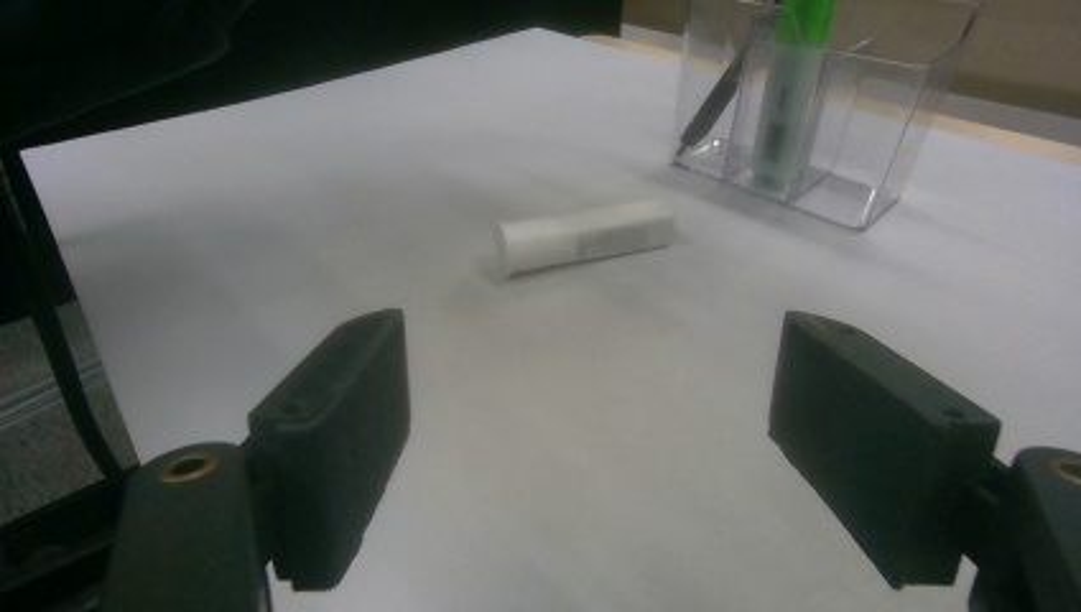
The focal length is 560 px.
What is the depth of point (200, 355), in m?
0.236
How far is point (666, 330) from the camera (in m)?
0.240
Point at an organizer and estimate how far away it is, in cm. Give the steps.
Location: (812, 141)
Endpoints: (679, 92), (932, 117)
Size in pixels = √((932 - 679)² + (117 - 92)²) = 254 px
True size ≈ 12.9 cm
Distance from the camera = focal length × true size / size in pixels = 560 × 12.9 / 254 = 28.4 cm
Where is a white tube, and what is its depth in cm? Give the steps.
Location: (618, 230)
Endpoints: (497, 250), (671, 223)
Size in pixels = √((671 - 497)² + (250 - 223)²) = 176 px
True size ≈ 8.9 cm
Distance from the camera = focal length × true size / size in pixels = 560 × 8.9 / 176 = 28.3 cm
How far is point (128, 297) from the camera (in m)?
0.269
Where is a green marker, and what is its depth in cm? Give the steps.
Location: (778, 95)
Endpoints: (767, 91), (812, 99)
Size in pixels = √((812 - 767)² + (99 - 91)²) = 46 px
True size ≈ 2.3 cm
Distance from the camera = focal length × true size / size in pixels = 560 × 2.3 / 46 = 28.0 cm
